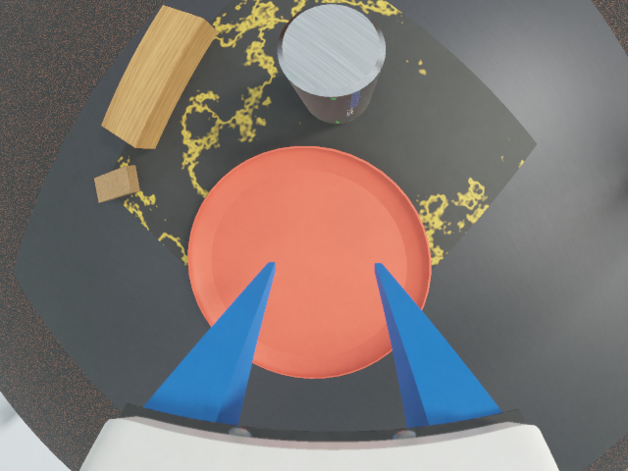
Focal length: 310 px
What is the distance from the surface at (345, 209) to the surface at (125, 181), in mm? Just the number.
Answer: 246
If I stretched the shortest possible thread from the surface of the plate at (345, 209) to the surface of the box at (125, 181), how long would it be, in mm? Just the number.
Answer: 88
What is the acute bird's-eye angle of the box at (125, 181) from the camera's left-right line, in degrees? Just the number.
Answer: 10
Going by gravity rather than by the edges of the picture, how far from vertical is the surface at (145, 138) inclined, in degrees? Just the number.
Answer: 0
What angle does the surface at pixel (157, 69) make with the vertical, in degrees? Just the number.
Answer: 90
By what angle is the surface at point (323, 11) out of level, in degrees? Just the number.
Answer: 1
